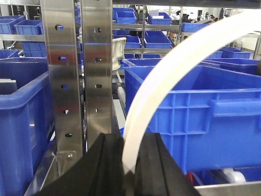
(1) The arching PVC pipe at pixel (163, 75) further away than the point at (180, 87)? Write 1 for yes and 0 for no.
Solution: 0
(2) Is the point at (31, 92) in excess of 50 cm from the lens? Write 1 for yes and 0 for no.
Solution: 0
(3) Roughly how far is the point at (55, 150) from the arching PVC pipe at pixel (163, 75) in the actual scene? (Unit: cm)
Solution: 36.9 cm
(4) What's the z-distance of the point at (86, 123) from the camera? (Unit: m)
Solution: 0.384 m
